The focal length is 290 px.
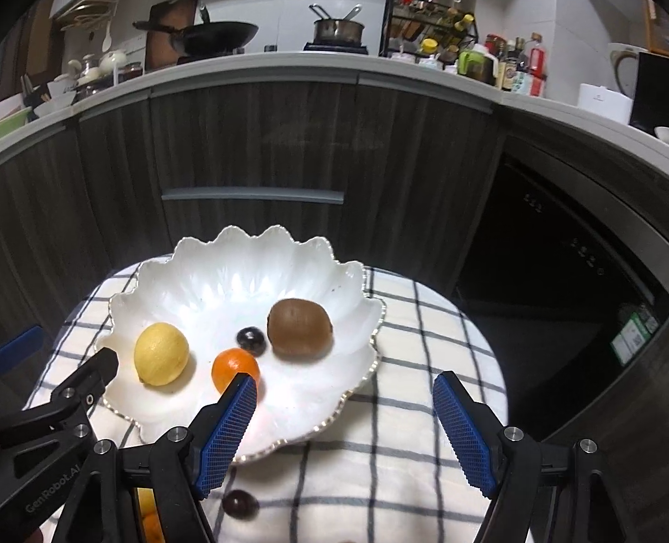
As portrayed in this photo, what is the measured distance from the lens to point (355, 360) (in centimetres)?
24.1

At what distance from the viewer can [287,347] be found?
26.2 cm

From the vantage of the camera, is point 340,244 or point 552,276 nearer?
point 552,276

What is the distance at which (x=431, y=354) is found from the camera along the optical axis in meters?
0.305

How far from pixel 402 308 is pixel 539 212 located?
1.314ft

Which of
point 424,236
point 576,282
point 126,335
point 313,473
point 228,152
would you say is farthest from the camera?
point 424,236

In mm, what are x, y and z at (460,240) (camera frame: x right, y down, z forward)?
(399, -104, 846)

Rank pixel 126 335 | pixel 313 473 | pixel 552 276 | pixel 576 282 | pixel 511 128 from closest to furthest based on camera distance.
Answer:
pixel 313 473, pixel 126 335, pixel 576 282, pixel 552 276, pixel 511 128

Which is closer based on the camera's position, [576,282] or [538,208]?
[576,282]

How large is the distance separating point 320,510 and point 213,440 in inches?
6.80

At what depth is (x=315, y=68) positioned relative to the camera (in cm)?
57.5

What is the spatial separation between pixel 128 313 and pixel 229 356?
0.147 metres

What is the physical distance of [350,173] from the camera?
748 millimetres

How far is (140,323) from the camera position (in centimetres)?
26.5

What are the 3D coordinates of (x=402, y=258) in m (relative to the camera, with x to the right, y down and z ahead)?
(0.218, -0.042, 0.906)

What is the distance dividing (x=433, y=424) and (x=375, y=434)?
6.0cm

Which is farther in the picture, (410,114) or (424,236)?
(424,236)

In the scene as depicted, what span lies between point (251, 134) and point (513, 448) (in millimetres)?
808

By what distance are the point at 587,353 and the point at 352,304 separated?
0.398 metres

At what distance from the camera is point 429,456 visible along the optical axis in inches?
8.18

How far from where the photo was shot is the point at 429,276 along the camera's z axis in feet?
3.082

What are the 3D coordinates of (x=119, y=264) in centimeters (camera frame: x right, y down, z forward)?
(-91.1, -5.5, 96.8)

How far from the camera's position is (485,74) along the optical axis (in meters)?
0.693
